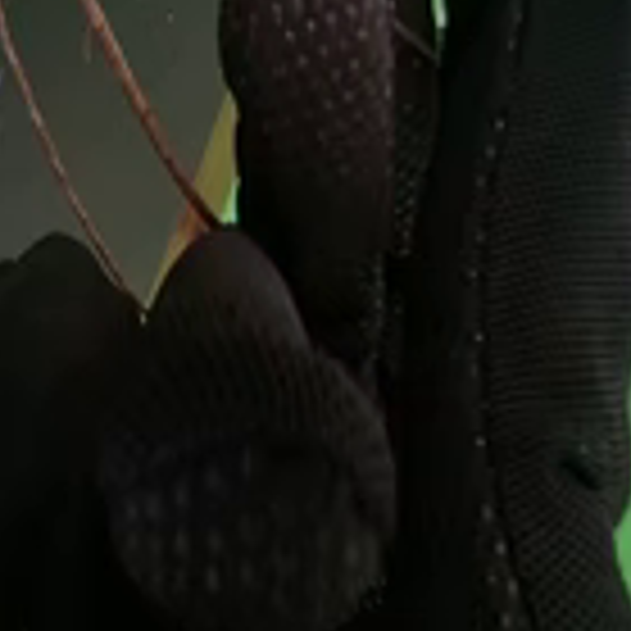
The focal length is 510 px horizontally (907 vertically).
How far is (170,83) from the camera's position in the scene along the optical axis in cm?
22.7

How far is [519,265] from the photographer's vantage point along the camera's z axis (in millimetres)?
64

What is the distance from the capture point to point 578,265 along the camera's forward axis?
0.065 meters

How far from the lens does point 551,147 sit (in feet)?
0.215

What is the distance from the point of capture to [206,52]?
24.5cm

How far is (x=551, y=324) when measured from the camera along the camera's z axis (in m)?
0.064
